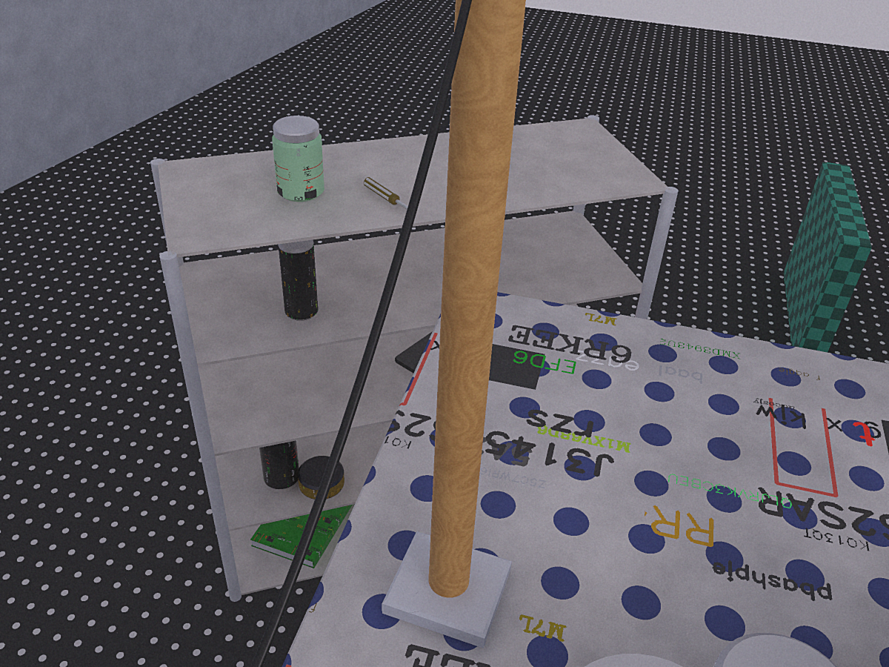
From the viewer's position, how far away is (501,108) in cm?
33.7

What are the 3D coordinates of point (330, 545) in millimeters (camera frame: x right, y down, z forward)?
(-230, 430, 1678)

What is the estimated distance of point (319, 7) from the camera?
4.000m

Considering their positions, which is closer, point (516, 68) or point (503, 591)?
point (516, 68)

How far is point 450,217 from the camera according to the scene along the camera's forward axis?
0.373 metres

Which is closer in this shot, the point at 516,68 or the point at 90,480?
the point at 516,68

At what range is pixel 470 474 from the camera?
0.473m

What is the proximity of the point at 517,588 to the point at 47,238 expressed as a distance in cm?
238.2

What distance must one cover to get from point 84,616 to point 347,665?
1.227 m

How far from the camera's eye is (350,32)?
4.098 m

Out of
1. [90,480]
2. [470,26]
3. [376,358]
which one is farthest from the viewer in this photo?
[90,480]

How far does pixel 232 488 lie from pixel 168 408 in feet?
1.719

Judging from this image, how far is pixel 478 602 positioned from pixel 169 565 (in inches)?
49.57

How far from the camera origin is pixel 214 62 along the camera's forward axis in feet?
11.360

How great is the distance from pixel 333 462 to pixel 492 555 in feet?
1.066

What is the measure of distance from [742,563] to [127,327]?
1942 mm

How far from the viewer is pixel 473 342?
1.347ft

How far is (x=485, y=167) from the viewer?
35.2 centimetres

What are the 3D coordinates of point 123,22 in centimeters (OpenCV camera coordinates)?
(-115.2, -111.5, 297.3)

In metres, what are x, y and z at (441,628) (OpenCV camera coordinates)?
(-0.002, 0.190, 0.534)

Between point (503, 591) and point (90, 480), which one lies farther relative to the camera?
point (90, 480)

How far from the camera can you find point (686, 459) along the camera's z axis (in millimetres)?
671

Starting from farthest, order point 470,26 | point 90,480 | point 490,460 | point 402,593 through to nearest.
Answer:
point 90,480 → point 490,460 → point 402,593 → point 470,26
